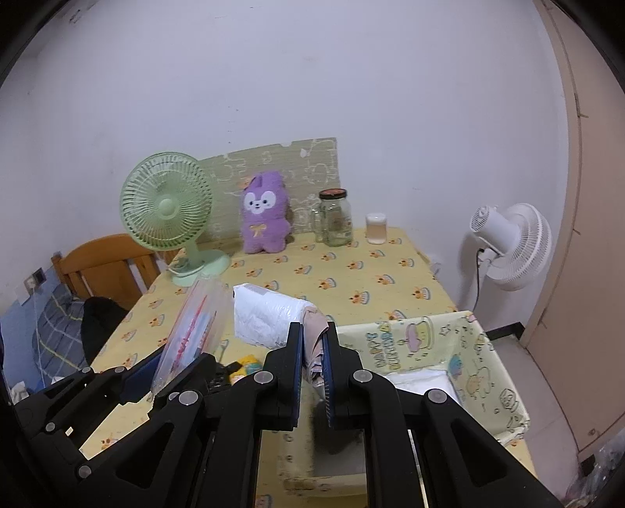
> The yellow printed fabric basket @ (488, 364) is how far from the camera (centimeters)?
~17.2 centimeters
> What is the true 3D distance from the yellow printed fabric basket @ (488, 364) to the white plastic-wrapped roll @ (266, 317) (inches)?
~8.2 inches
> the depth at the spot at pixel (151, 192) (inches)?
~15.5 inches
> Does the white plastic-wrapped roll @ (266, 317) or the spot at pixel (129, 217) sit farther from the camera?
The spot at pixel (129, 217)
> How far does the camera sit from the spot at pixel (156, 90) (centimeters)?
~48.8 centimeters
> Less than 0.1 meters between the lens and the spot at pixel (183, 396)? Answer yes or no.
Yes
